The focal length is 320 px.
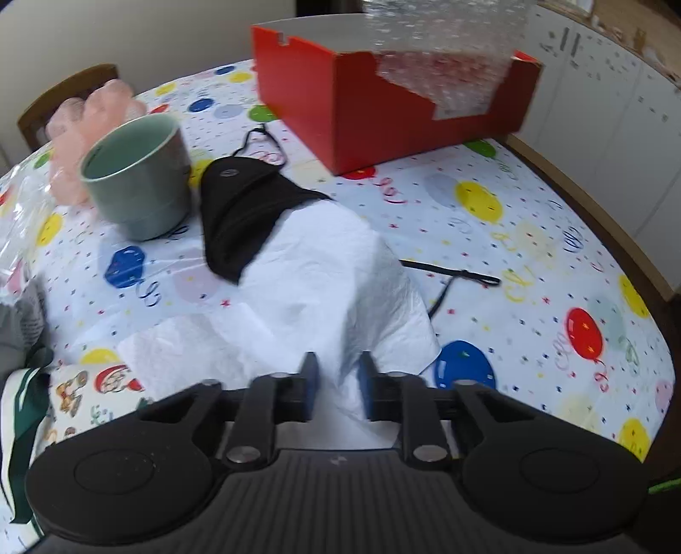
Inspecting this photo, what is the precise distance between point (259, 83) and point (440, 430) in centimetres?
41.4

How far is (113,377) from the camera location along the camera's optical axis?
12.2cm

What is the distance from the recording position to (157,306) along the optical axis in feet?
0.633

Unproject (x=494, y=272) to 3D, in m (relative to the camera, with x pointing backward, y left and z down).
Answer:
(-0.213, -0.115, -0.009)

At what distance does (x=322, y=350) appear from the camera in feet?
0.464

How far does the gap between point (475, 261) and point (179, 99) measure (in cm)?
46.3

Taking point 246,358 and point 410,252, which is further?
point 410,252

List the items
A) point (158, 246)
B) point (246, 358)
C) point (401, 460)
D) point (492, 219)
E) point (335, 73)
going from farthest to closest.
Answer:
point (492, 219)
point (158, 246)
point (335, 73)
point (246, 358)
point (401, 460)

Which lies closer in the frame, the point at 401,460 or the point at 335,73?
the point at 401,460

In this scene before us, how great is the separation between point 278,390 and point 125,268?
0.193 metres

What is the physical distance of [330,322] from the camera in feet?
0.467

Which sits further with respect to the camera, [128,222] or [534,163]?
[534,163]

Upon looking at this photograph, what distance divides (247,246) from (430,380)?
0.443 feet

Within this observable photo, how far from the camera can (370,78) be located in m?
0.197

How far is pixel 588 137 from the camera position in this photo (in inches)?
45.90

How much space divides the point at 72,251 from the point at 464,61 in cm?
38.8

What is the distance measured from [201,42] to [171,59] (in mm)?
129

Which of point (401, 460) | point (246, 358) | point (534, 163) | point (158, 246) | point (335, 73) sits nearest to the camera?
point (401, 460)

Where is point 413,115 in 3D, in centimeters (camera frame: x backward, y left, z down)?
(-24.5, -6.7, -14.8)

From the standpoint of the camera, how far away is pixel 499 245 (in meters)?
0.228

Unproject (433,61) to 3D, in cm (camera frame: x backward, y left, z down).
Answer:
(-19.6, -7.6, -17.5)

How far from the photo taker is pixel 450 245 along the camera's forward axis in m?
0.226

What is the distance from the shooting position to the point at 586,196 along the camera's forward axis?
135.9cm
